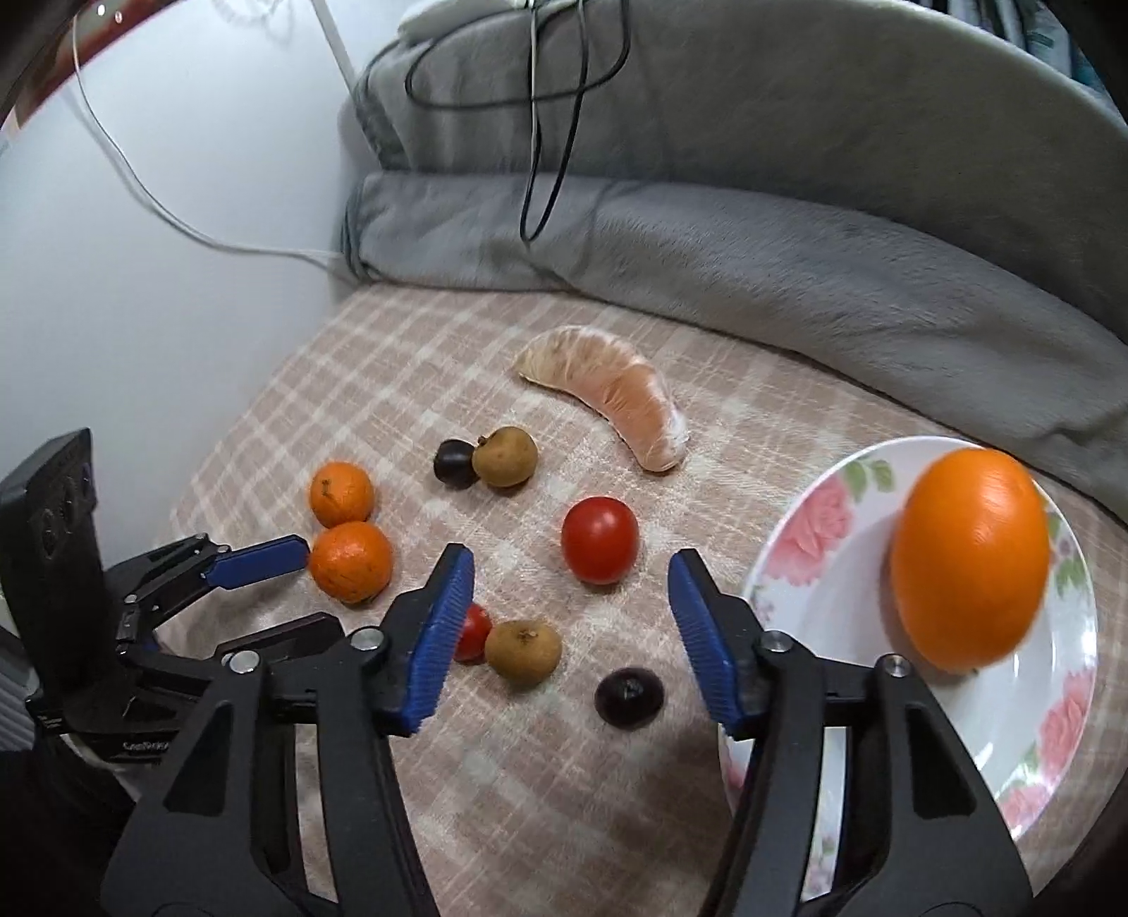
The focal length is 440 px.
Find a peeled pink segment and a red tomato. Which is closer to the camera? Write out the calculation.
Peeled pink segment: pixel (581, 361), depth ≈ 21.9 cm
Red tomato: pixel (601, 527), depth ≈ 15.3 cm
Depths: 15.3 < 21.9
Answer: red tomato
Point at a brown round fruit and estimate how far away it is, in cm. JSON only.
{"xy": [522, 651], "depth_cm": 13.9}
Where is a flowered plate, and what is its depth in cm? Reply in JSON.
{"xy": [816, 584], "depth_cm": 12.8}
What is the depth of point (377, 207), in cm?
32.9
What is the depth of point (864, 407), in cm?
18.3
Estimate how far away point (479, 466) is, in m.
0.193
